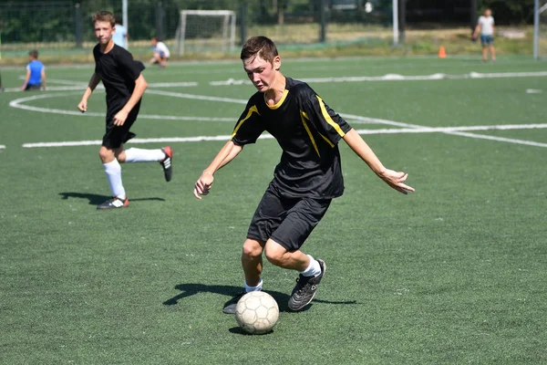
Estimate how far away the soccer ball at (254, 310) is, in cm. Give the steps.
Edges: (235, 312), (279, 312)
Physical size ~ 26.7 cm
Size in pixels = 279 - 235 = 44 px
Focal length ~ 930 px
Depth = focal length * physical size / size in pixels = 930 * 26.7 / 44 = 564.3 cm
